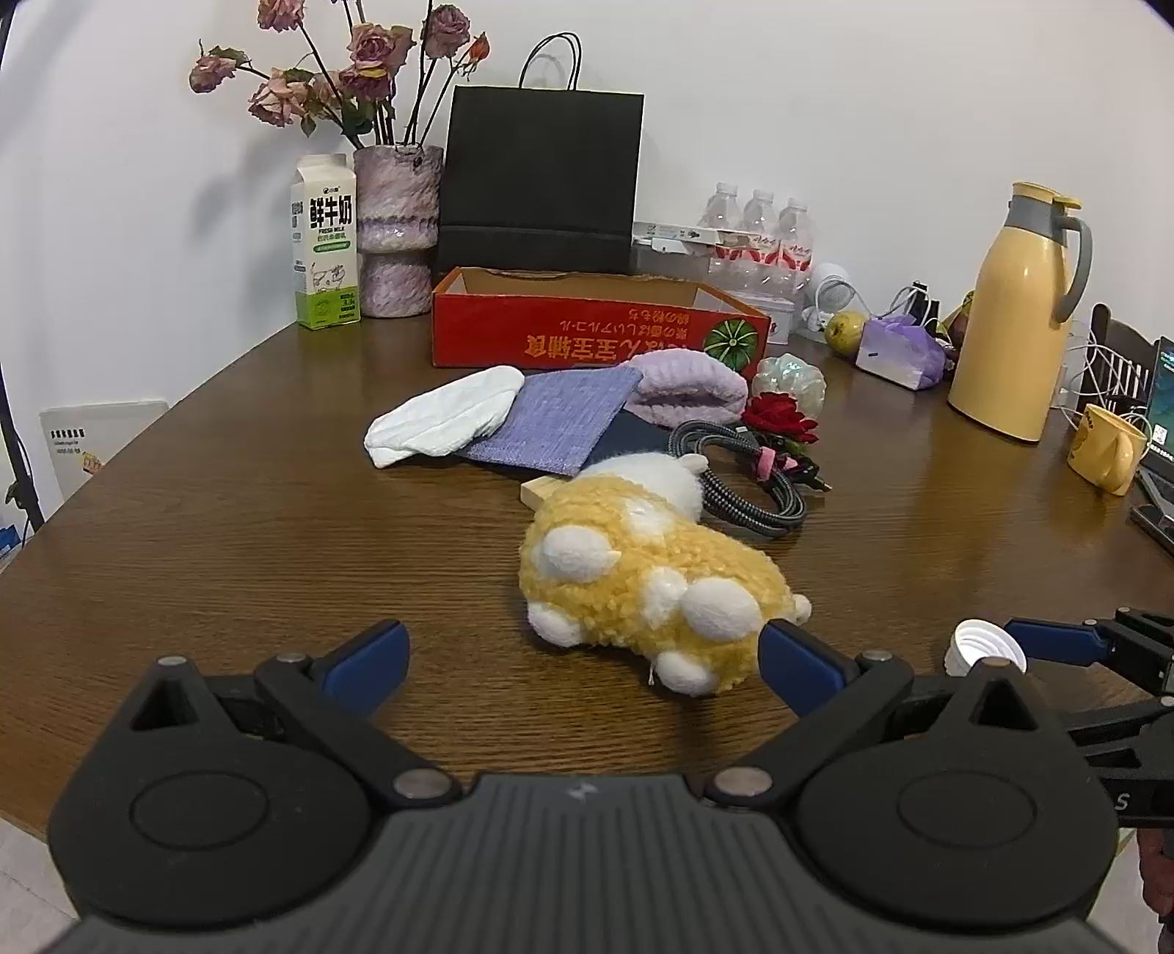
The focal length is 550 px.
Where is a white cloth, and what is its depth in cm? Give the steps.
Pixel: (440, 425)
Edges: (367, 452), (520, 389)
Apparent span = √((520 - 367)² + (452 - 389)²) = 165 px
Actual span ≈ 10.5 cm
Depth = focal length × actual span / apparent span = 550 × 10.5 / 165 = 35.0 cm
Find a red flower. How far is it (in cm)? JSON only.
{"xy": [781, 419], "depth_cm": 37.4}
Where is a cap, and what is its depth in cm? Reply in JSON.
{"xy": [982, 645], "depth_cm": 19.2}
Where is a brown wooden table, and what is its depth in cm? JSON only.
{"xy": [256, 529], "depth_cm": 25.5}
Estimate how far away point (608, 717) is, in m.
0.180
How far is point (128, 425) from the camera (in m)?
0.797
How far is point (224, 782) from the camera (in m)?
0.050
